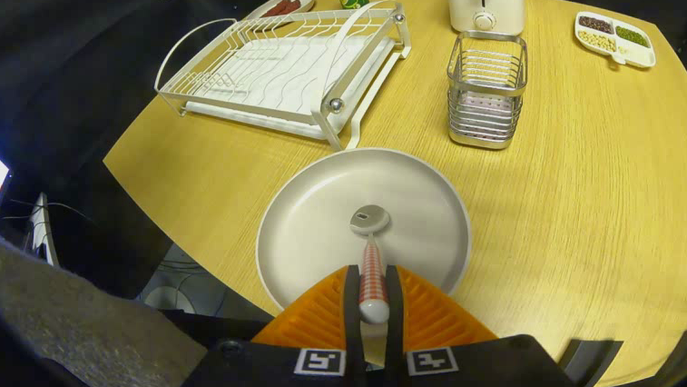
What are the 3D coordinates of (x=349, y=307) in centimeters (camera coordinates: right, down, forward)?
(0.1, 5.2, 11.0)

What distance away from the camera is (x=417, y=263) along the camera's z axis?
25.0 centimetres

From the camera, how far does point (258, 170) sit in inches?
14.98

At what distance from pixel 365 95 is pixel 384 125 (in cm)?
6.0

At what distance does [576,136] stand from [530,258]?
0.169 m

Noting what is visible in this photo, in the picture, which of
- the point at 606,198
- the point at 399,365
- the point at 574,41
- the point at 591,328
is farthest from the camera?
the point at 574,41

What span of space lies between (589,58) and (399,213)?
396mm

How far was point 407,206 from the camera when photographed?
27.8 cm

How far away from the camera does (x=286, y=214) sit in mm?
310

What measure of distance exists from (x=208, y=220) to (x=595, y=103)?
1.742 feet

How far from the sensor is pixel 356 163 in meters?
0.313

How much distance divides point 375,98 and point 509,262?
0.281 m

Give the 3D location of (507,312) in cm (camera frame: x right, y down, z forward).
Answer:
(13.2, 12.2, 20.6)

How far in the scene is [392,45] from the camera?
0.389 meters

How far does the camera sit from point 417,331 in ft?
0.296

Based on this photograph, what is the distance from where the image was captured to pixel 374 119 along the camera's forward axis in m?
0.355

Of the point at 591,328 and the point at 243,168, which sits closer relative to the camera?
the point at 591,328

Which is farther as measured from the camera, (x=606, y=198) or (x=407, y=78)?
(x=407, y=78)

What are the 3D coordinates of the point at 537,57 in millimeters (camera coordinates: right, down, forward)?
(281, -218, 320)

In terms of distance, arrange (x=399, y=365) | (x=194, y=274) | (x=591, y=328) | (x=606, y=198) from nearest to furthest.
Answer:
(x=399, y=365) < (x=591, y=328) < (x=606, y=198) < (x=194, y=274)

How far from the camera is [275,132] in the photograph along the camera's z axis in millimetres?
405

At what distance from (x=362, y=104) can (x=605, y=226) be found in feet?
1.042

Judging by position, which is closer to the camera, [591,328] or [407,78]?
[591,328]
